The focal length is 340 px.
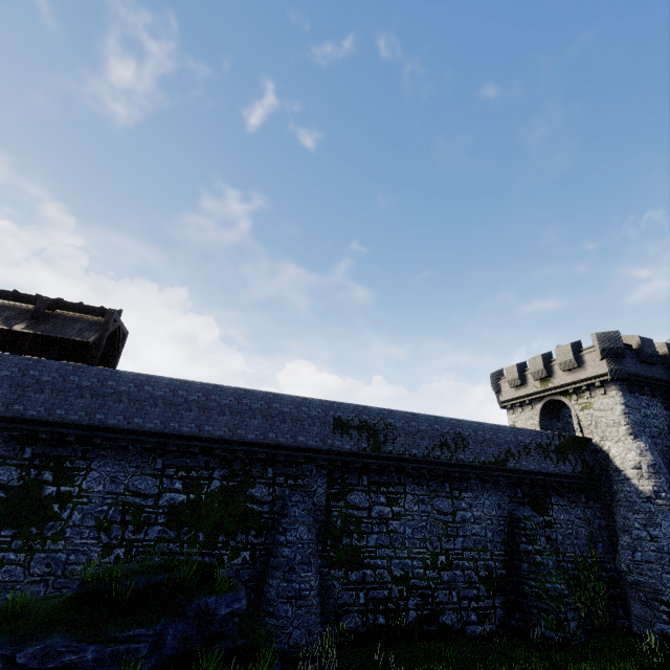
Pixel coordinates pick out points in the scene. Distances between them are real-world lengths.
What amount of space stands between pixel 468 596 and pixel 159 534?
1525 cm

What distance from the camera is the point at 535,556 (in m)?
17.7

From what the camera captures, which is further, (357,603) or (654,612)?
(654,612)

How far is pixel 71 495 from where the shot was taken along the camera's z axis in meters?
13.7

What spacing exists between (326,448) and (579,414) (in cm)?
1926

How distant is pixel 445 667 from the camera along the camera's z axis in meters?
12.8

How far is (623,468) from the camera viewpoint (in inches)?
802

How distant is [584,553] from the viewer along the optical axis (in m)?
19.9

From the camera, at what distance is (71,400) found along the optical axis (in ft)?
47.8

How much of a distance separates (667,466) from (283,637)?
23780 millimetres

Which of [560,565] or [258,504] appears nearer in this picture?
[258,504]

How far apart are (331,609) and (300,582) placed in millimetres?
2716

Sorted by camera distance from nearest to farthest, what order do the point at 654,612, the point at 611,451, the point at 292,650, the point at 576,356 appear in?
the point at 292,650 → the point at 654,612 → the point at 611,451 → the point at 576,356

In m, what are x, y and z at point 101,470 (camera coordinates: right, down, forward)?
(-10.02, 5.80, 14.34)

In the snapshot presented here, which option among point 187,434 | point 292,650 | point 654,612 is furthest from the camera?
point 654,612

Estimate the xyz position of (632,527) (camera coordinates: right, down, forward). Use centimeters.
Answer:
(1699, 1096, 1911)

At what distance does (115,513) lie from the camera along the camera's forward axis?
13953 mm

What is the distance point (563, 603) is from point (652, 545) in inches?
254

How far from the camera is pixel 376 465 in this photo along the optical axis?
17719 mm

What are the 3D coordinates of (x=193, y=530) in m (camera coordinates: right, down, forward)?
(-6.16, 8.47, 14.54)

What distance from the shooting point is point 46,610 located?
898 cm

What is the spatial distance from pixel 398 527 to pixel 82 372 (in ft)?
55.5

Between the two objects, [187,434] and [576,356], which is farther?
[576,356]
